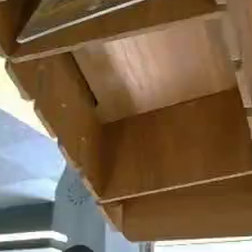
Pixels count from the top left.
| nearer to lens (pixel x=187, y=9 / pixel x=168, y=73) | Pixel x=187, y=9 |
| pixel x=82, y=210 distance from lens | 1445 millimeters |
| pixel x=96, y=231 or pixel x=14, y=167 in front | Pixel x=96, y=231 |
